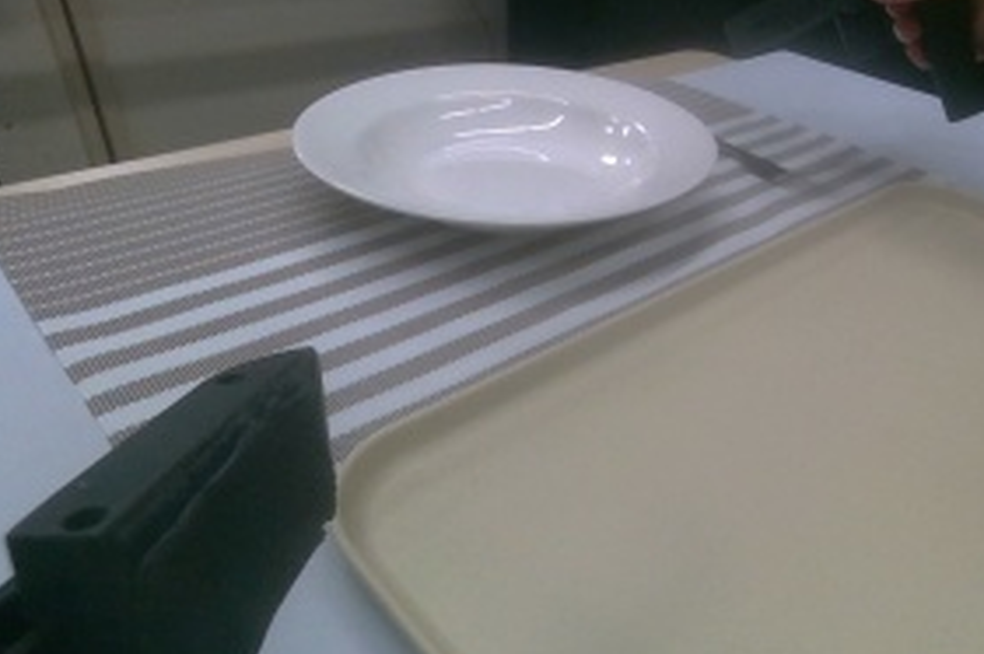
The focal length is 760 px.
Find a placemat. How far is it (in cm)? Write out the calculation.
Position in the image: (190, 267)
Endpoints: (50, 348), (819, 216)
Size in pixels = √((819 − 50)² + (348 − 216)²) = 780 px
Real size ≈ 35.6 cm
Depth = focal length × real size ÷ size in pixels = 760 × 35.6 ÷ 780 = 34.7 cm
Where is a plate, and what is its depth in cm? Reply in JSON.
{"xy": [488, 145], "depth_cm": 44.1}
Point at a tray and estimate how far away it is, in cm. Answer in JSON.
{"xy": [695, 543], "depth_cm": 22.3}
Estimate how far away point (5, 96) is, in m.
1.197
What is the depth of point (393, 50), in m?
1.636
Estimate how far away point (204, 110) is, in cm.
142.9
